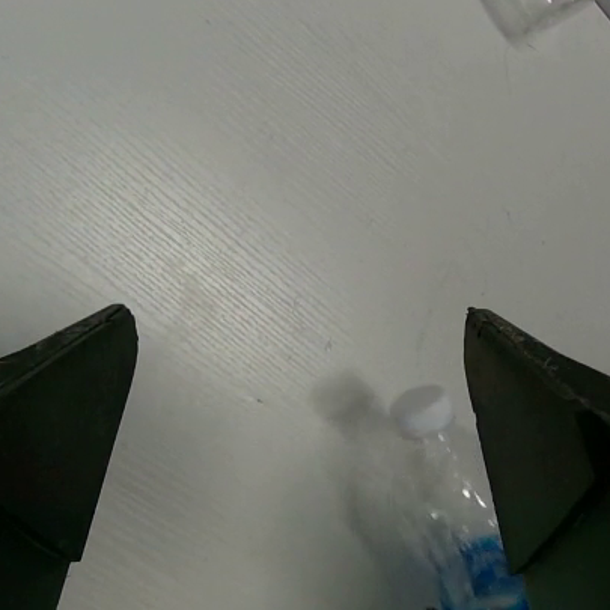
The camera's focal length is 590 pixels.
How much more forward travel do the fingers need to be level with the bottle at column 445, row 478? Measure in cm. Format: JSON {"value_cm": 4.7}
Is the tool tip left of the bottle at column 445, row 478? Format: JSON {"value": true}
